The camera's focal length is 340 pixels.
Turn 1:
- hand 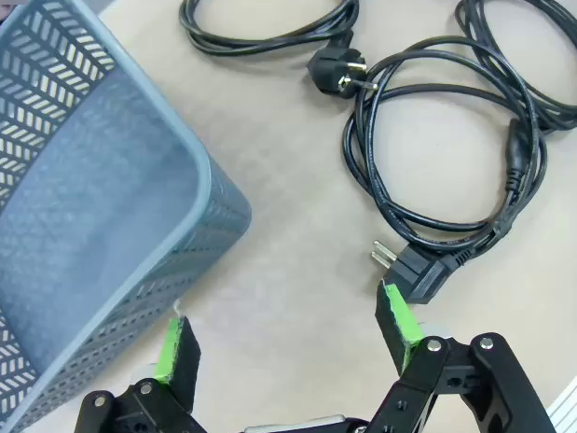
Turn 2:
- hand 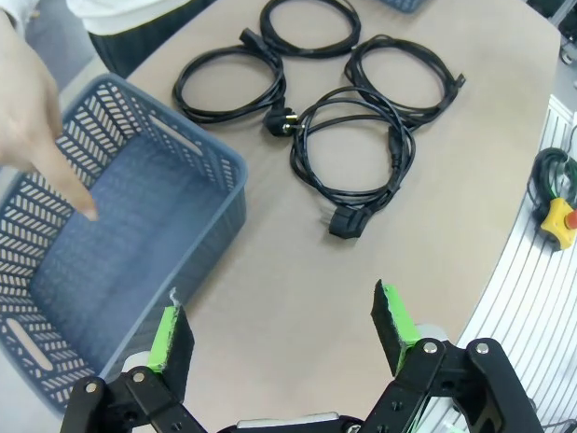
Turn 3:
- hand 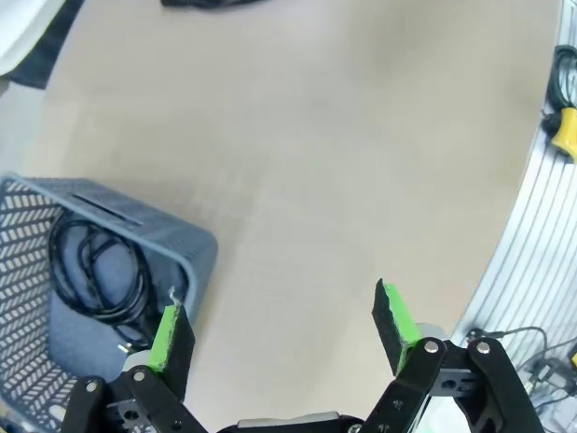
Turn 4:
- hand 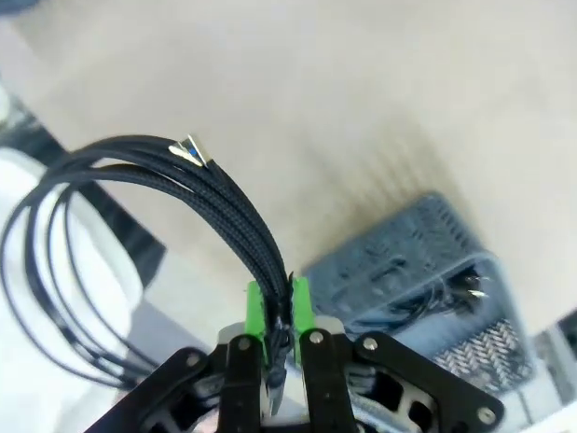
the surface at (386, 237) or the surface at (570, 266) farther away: The surface at (570, 266).
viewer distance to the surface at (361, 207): 35.7 centimeters.
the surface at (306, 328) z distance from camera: 11.4 centimeters.
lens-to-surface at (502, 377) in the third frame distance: 7.6 centimeters.
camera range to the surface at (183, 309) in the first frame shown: 24.5 centimeters.
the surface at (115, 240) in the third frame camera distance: 35.4 centimeters.
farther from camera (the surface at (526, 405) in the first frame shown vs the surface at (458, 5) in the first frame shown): The surface at (458, 5) in the first frame shown.
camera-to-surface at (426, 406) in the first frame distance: 7.2 centimeters.
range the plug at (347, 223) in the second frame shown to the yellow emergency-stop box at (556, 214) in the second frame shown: 47.8 centimeters.
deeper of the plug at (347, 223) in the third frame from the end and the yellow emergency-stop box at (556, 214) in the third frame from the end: The yellow emergency-stop box.
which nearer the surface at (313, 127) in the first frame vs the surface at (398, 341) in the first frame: The surface at (398, 341) in the first frame.
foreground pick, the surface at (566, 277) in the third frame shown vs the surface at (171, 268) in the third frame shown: The surface at (171, 268) in the third frame shown.
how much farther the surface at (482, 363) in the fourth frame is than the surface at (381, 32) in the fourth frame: 15.7 centimeters.
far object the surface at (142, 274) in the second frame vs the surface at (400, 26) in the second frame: The surface at (400, 26) in the second frame.
